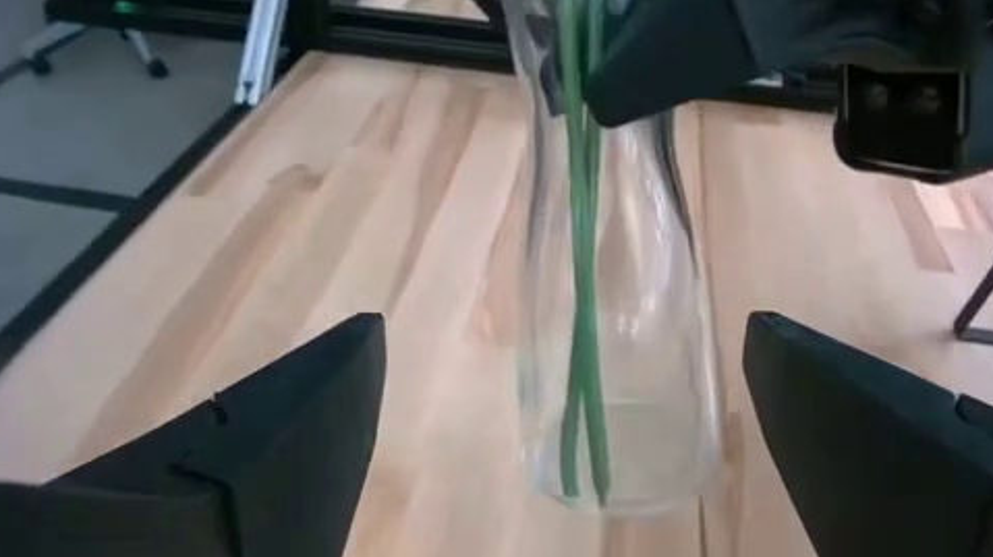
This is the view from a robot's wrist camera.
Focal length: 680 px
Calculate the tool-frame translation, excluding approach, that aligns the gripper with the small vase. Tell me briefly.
About 12 mm to the right and 9 mm up.
